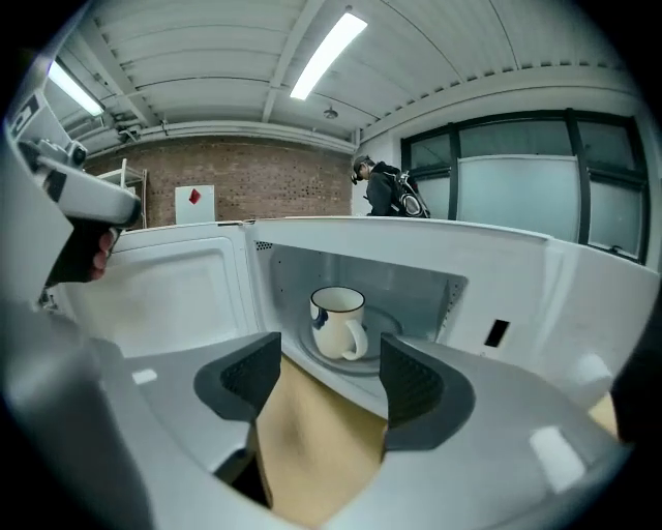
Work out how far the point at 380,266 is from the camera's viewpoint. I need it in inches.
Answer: 16.1in.
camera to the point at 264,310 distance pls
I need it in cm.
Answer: 28.4cm.
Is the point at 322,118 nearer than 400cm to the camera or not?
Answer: Yes
